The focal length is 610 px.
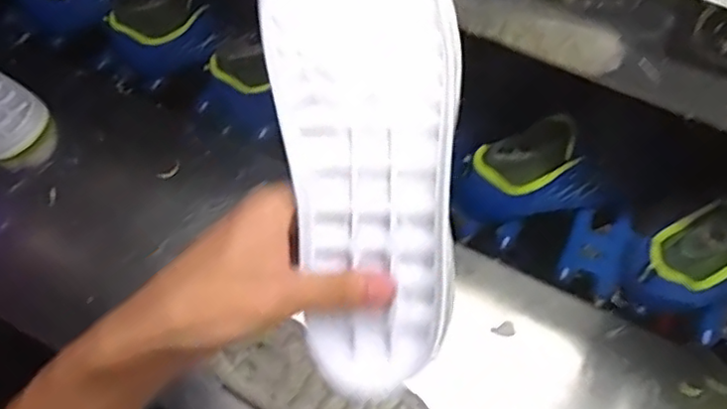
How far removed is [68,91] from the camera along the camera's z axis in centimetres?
64.3

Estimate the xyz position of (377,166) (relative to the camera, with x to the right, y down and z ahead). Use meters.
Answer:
(0.007, -0.019, 0.302)

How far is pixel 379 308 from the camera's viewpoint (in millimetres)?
314

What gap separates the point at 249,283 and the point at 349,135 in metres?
0.085

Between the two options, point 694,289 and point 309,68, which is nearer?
point 309,68

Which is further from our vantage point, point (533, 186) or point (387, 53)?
point (533, 186)

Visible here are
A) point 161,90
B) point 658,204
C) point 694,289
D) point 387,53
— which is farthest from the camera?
point 161,90

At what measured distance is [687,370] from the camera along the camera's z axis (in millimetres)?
542

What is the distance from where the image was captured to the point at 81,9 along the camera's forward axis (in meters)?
0.694

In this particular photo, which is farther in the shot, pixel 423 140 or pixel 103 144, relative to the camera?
pixel 103 144

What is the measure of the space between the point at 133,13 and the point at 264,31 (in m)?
0.405

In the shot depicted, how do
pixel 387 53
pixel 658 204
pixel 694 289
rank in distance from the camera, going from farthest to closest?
pixel 658 204, pixel 694 289, pixel 387 53

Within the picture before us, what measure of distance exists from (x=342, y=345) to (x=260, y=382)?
22.1 centimetres

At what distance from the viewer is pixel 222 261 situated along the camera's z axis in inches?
11.64

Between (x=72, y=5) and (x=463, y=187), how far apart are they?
0.487 metres

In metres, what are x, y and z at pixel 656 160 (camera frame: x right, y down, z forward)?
(0.296, -0.046, 0.620)

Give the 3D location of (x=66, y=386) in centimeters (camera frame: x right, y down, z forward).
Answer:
(-14.9, 9.1, 31.8)

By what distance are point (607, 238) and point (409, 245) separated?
39.2 cm

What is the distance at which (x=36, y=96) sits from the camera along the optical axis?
2.067ft

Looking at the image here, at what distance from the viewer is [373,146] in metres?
0.300

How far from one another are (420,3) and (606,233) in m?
0.430

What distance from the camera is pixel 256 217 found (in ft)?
1.000

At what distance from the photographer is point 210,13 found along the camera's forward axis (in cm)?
64.1
